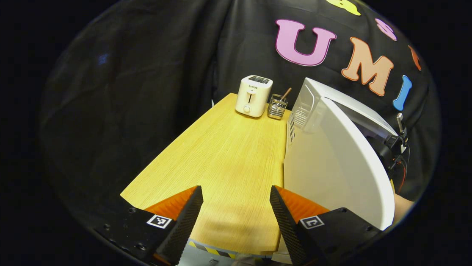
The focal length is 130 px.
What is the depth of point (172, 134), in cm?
55.7
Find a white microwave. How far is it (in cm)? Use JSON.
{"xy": [305, 102], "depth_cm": 36.1}
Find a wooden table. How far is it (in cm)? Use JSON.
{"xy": [225, 158], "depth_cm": 36.1}
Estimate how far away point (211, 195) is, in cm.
26.0
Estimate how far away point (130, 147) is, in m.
0.359
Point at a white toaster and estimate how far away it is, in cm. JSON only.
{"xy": [253, 95], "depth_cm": 50.5}
